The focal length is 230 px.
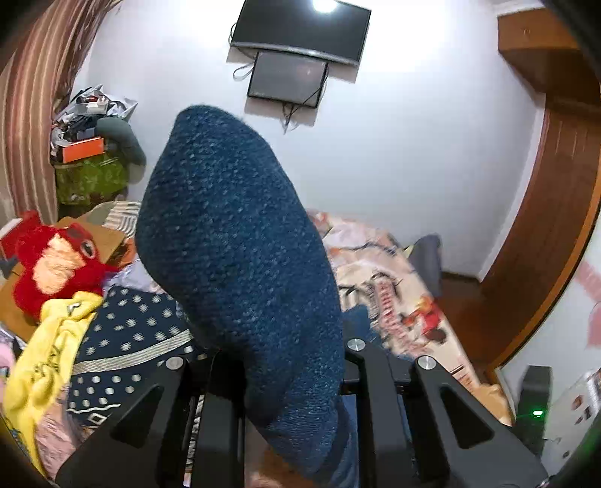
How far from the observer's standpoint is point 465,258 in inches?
65.64

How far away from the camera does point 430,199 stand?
141.1 cm

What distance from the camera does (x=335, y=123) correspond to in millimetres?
1188

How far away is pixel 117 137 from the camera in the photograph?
3.102ft

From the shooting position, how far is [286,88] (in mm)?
1027

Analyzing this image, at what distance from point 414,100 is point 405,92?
0.260 ft

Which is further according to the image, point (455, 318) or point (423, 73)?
point (455, 318)

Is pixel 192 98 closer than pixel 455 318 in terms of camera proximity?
Yes

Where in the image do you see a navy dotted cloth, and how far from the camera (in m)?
[132,338], 0.205 m

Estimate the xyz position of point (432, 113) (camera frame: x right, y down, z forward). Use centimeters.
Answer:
(83.3, -81.1, 112.0)

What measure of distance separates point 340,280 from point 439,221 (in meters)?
1.349

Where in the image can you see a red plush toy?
(56, 263)

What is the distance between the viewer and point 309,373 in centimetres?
6.1

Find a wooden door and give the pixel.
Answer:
[545,244]

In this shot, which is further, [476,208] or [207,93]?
[476,208]

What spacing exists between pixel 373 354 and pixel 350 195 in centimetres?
140.6

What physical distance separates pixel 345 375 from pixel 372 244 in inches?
25.73

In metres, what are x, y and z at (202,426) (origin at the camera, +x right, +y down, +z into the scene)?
(-0.026, 0.049, 0.043)

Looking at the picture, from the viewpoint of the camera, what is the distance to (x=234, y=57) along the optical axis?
97.4 centimetres

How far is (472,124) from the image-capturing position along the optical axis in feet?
3.684

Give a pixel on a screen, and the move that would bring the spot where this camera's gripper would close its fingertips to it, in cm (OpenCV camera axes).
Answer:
[297,49], offset (-2.0, -106.0, 78.0)

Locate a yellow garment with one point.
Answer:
[49, 353]
